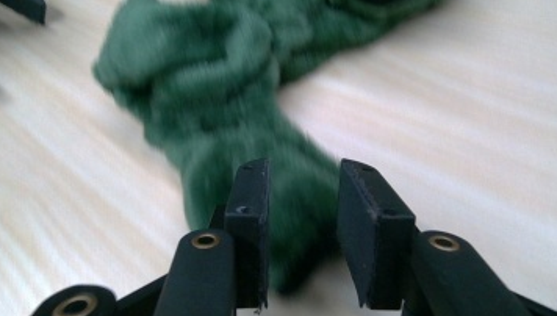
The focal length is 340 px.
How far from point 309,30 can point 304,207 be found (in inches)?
4.40

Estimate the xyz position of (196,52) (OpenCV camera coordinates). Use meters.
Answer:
(-0.038, -0.048, 0.155)

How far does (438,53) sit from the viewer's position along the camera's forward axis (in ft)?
0.65

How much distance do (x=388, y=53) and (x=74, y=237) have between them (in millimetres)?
193

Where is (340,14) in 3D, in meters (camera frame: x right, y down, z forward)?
(0.034, -0.080, 0.191)

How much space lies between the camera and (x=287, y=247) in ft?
0.34

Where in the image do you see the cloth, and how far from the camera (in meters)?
(251,129), 0.144 meters

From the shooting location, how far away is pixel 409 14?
213mm

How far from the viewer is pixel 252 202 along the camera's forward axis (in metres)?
0.08

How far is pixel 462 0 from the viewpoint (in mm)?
221

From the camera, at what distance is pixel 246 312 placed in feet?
0.43

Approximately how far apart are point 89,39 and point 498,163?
10.46 inches

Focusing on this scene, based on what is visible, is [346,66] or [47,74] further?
[47,74]

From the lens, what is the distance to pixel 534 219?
0.14 m

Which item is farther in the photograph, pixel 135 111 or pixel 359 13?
pixel 359 13

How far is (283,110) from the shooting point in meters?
0.19

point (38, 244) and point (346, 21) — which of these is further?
point (346, 21)

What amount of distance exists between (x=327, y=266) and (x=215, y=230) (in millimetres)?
75
